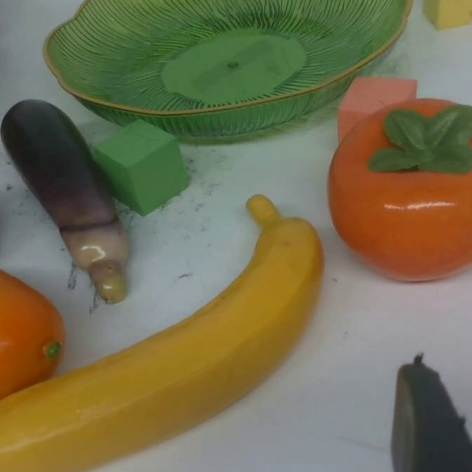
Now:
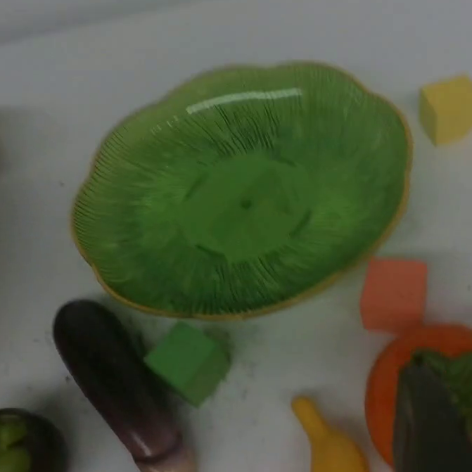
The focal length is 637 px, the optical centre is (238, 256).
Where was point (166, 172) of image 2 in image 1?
[156, 35]
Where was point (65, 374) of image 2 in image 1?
[8, 183]
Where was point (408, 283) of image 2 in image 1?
[392, 96]
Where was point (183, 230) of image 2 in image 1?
[163, 81]
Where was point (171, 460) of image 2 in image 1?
[102, 231]
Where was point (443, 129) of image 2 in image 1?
[447, 11]
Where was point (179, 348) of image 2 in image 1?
[133, 138]
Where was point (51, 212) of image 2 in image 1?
[31, 66]
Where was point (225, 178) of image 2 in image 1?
[216, 47]
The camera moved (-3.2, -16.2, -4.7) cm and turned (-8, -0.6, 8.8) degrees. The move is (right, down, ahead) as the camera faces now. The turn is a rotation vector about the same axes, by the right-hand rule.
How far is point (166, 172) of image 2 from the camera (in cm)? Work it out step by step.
Same point in image 1: (156, 35)
Lens distortion: small
Without the rotation = (156, 35) rotated by (8, 0.6, -8.8) degrees = (116, -54)
Disparity in y = -54 - 172 = -226 px
Pixels from centre = -54 - 256 = -310 px
Depth = (focal length * move down - pixels from centre * move ahead) / disparity = (637 * (-16.2) - (-310) * (-4.7)) / (-226) = (-10319.4 - 1457) / (-226) = -11776.4 / (-226) = 52.1 cm
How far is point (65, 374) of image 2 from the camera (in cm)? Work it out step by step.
Same point in image 1: (8, 183)
Lens distortion: small
Without the rotation = (8, 183) rotated by (8, 0.6, -8.8) degrees = (-5, 128)
Disparity in y = 128 - 374 = -246 px
Pixels from centre = 128 - 256 = -128 px
Depth = (focal length * move down - pixels from centre * move ahead) / disparity = (637 * (-16.2) - (-128) * (-4.7)) / (-246) = (-10319.4 - 601.6) / (-246) = -10921 / (-246) = 44.4 cm
